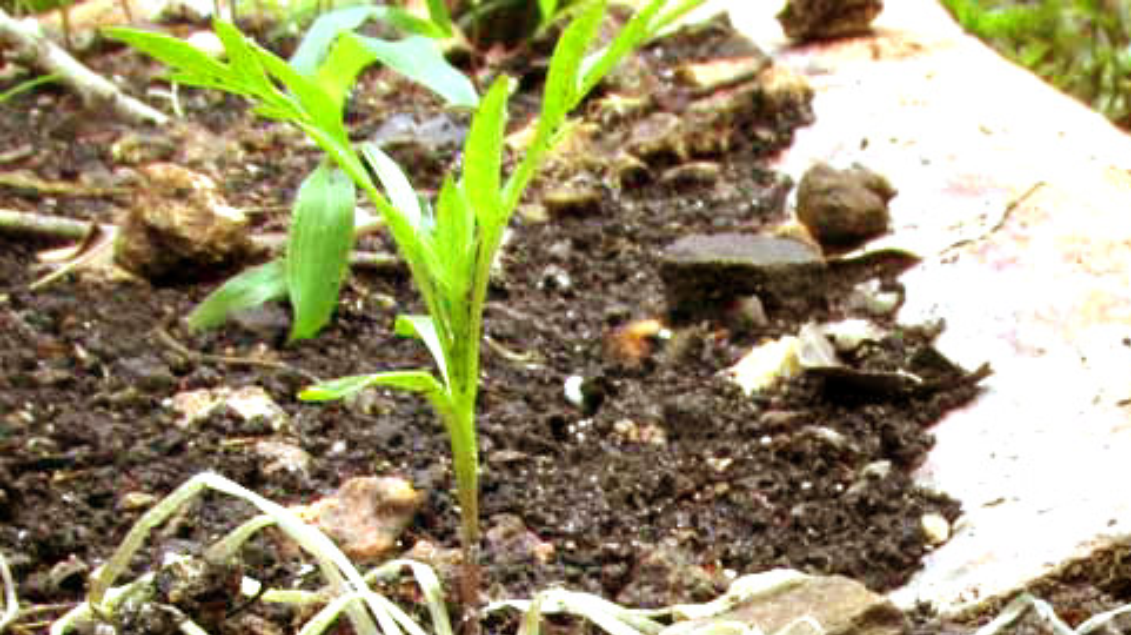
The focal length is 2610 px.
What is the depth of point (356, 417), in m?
0.714
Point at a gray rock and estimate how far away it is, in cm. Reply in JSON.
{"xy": [784, 622], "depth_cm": 55.7}
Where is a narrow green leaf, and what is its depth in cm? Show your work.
Position in the image: (318, 248)
Endpoints: (304, 337), (332, 165)
Span in the image = sqrt((332 - 304)**2 + (337 - 165)**2) = 174 px
True span ~ 3.9 cm
Depth = focal length * true span / span in the image = 2610 * 3.9 / 174 = 58.5 cm
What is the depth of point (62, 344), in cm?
73.1
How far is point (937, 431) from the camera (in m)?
0.712
